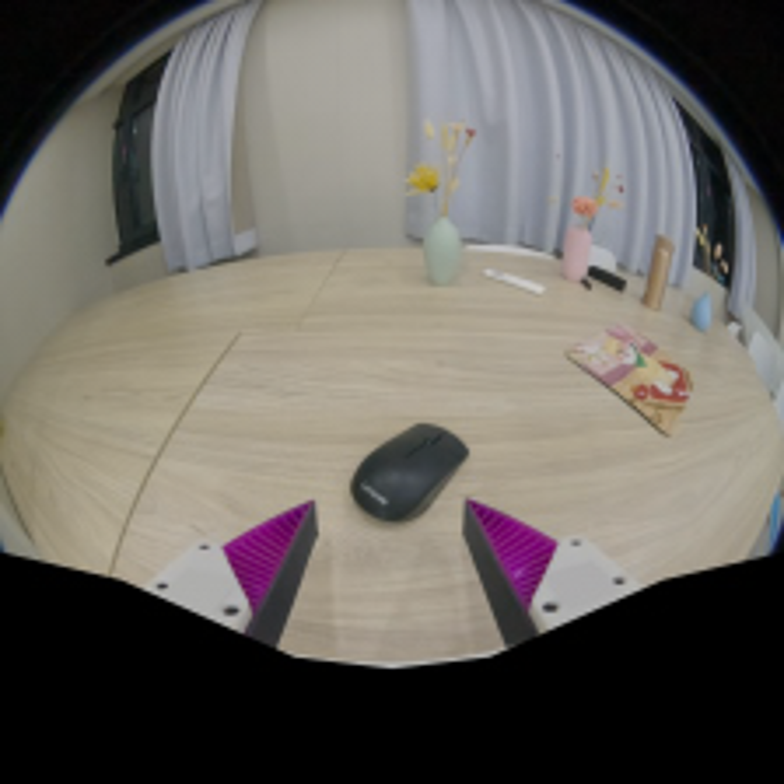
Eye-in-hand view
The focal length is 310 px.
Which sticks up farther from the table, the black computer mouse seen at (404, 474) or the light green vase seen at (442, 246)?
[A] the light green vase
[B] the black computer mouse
A

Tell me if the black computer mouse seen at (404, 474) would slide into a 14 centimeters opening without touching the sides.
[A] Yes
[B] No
A

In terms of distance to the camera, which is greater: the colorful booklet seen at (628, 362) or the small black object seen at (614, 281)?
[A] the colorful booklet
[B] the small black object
B

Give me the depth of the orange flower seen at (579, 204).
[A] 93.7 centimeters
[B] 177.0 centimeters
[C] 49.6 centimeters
C

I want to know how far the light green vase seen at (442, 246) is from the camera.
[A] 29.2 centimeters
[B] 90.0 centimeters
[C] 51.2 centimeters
C

